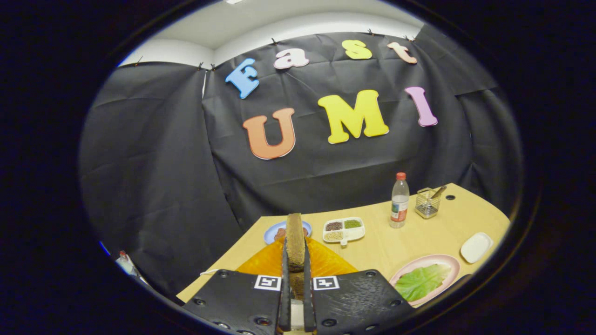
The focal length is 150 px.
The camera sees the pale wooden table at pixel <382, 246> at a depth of 366 mm.
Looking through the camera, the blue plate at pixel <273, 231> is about 602 mm away.
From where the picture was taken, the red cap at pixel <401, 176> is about 417 mm away.
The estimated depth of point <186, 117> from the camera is 634 mm.
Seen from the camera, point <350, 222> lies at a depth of 573 mm.
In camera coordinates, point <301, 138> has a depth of 837 mm.
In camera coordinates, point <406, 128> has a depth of 706 mm.
